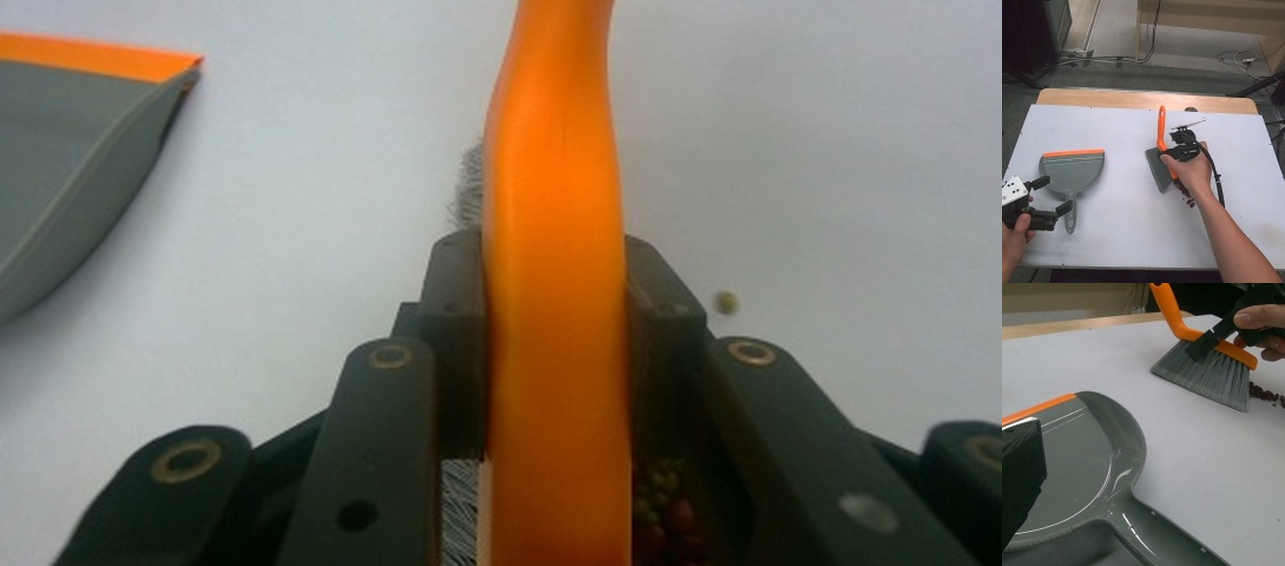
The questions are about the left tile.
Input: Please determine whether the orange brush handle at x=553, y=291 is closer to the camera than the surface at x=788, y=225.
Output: Yes
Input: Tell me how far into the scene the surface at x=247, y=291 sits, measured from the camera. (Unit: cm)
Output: 17.1cm
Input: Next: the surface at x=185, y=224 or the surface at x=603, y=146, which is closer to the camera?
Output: The surface at x=603, y=146
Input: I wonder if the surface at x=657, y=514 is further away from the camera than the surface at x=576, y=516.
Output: Yes
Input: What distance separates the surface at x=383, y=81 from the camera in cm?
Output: 17.2cm
